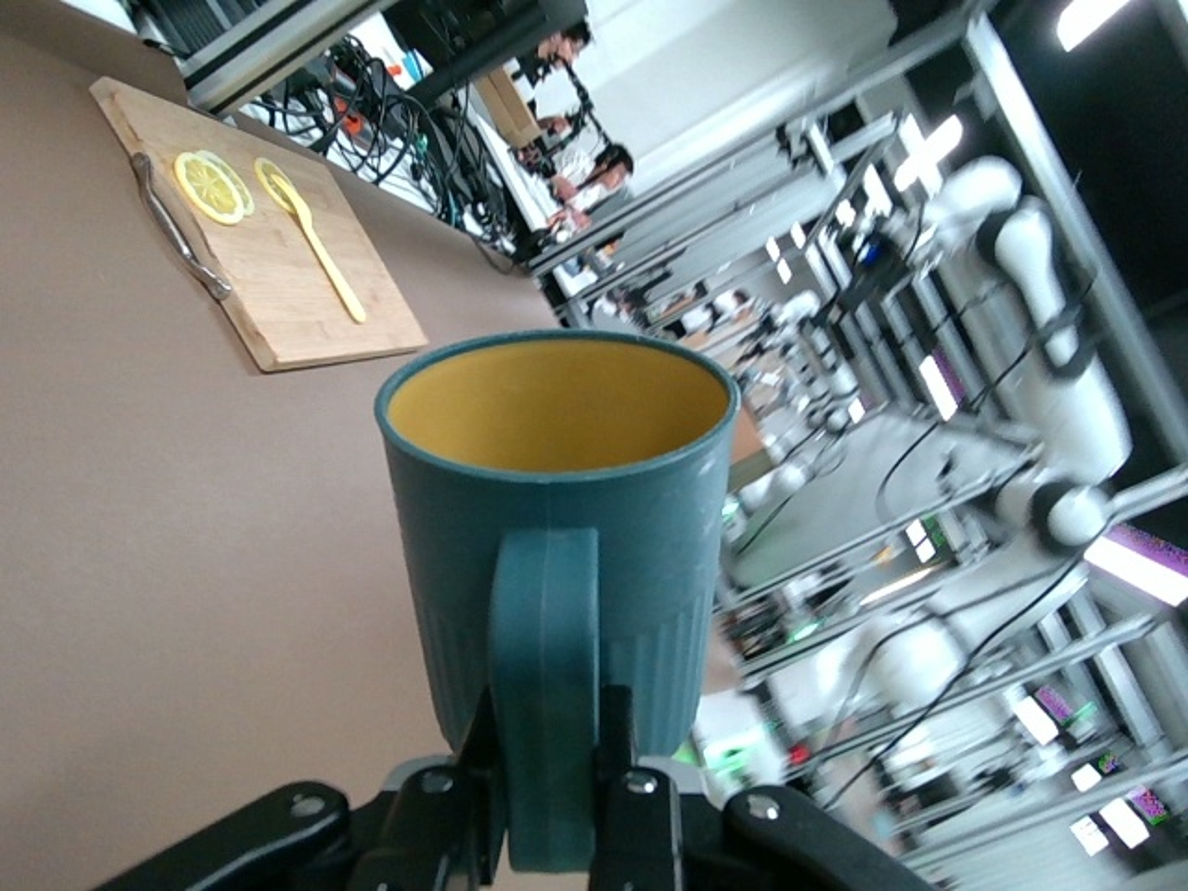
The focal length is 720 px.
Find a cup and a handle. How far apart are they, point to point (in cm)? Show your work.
Cup: pixel (613, 431), depth ≈ 18.1 cm
Handle: pixel (542, 645), depth ≈ 10.7 cm
Difference in the image plane ≈ 3.6 cm
Depth difference = 18.1 - 10.7 = 7.4 cm
Straight-line distance = sqrt(difference in the image plane^2 + depth difference^2) = sqrt(3.6^2 + 7.4^2) = 8.2 cm
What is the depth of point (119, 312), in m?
0.442
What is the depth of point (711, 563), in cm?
14.3
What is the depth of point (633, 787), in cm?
11.5
